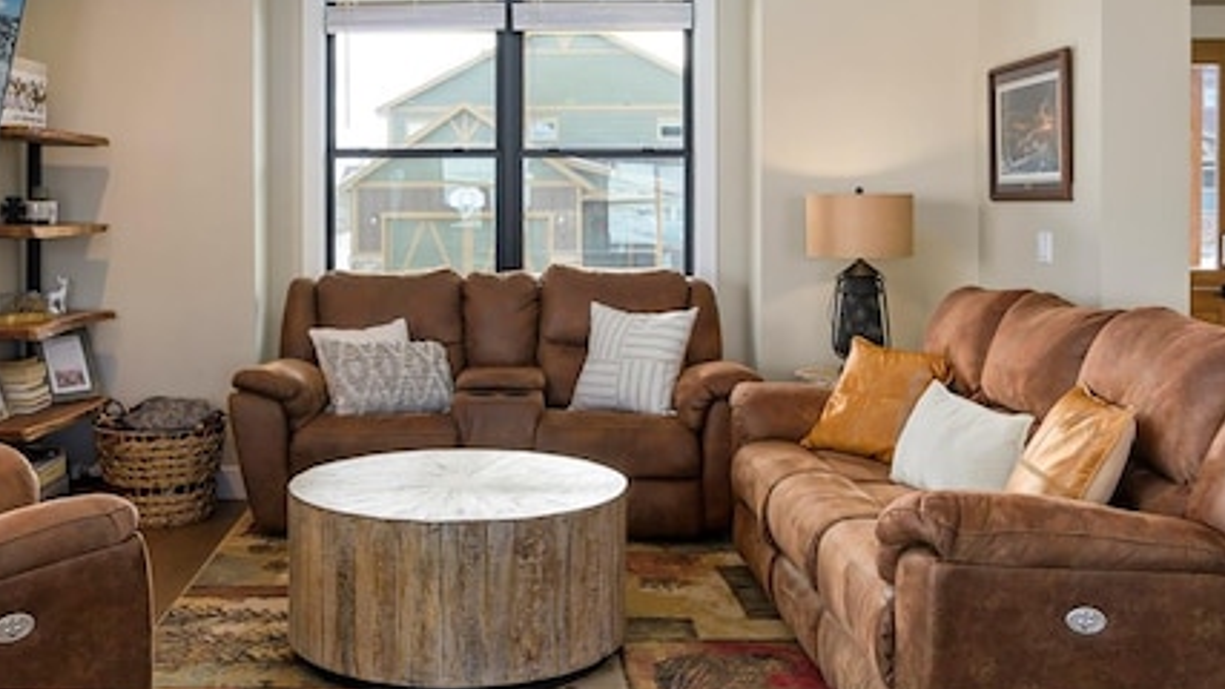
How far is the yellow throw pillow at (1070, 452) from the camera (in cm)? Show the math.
Opposite edges: (1087, 387), (1036, 496)
Actual size ≈ 27.3 cm
Apparent size = √((1087 - 1036)² + (496 - 387)²) = 120 px
Focal length ≈ 1250 px
Distance = focal length × actual size / apparent size = 1250 × 27.3 / 120 = 284.4 cm
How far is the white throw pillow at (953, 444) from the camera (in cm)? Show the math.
Opposite edges: (902, 427), (1015, 467)
Actual size ≈ 32.2 cm
Apparent size = √((1015 - 902)² + (467 - 427)²) = 120 px
Distance = focal length × actual size / apparent size = 1250 × 32.2 / 120 = 335.4 cm
